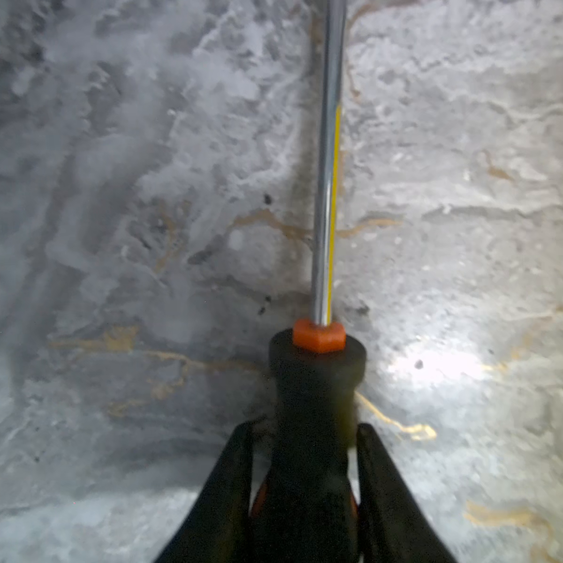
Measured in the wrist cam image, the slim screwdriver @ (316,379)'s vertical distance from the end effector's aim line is 3.3 cm up.
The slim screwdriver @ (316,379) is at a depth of 7.4 cm.
